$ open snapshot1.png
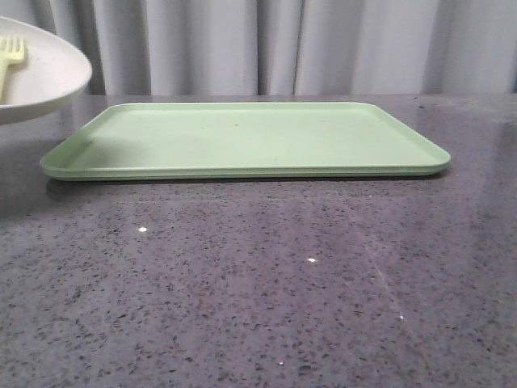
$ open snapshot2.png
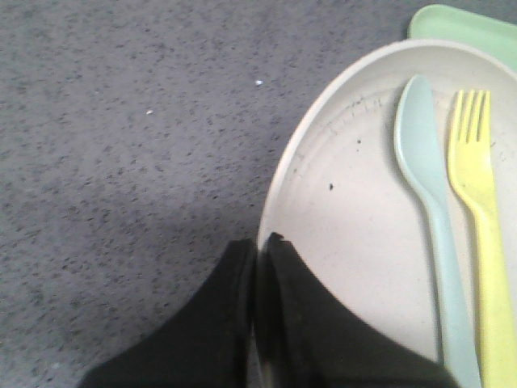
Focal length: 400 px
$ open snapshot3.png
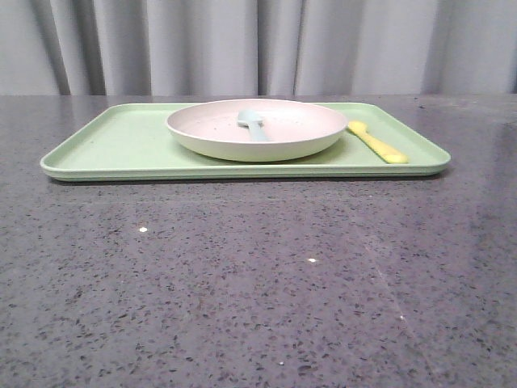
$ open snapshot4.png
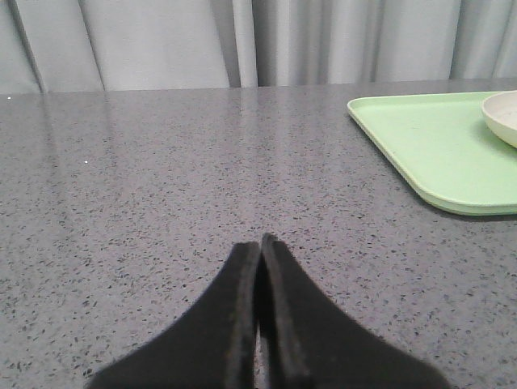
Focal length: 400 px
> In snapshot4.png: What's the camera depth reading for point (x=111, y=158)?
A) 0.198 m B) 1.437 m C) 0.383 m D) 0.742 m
C) 0.383 m
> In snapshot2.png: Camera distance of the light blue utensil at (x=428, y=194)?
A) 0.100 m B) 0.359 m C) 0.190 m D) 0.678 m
C) 0.190 m
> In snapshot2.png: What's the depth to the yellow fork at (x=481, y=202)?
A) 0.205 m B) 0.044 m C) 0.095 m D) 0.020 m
A) 0.205 m
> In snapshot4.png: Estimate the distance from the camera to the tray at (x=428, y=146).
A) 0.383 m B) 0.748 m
A) 0.383 m
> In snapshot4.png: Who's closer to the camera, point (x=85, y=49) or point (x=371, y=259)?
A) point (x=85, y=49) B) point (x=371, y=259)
B) point (x=371, y=259)
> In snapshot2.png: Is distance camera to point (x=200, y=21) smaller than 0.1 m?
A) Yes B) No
B) No
